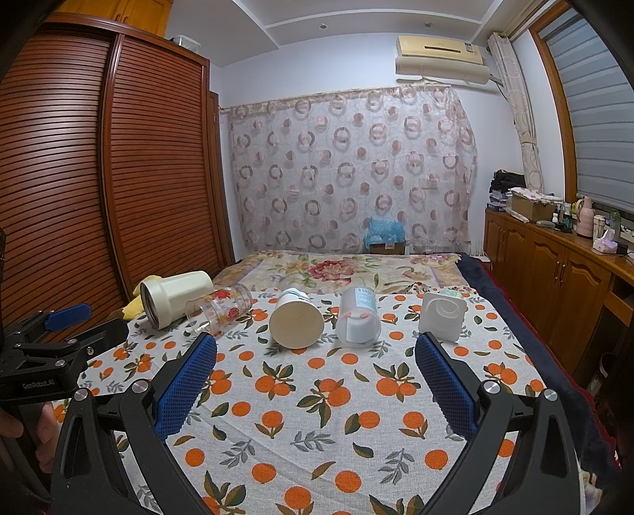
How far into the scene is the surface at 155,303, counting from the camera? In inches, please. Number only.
13.2
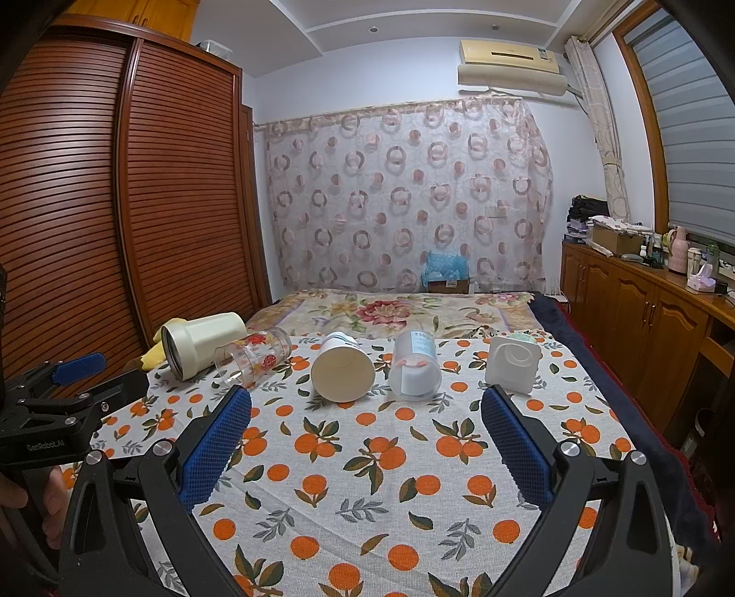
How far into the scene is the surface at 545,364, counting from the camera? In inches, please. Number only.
13.0
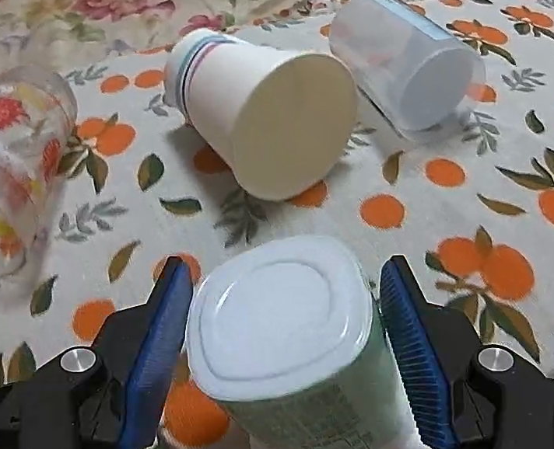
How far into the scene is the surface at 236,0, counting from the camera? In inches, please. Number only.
37.6
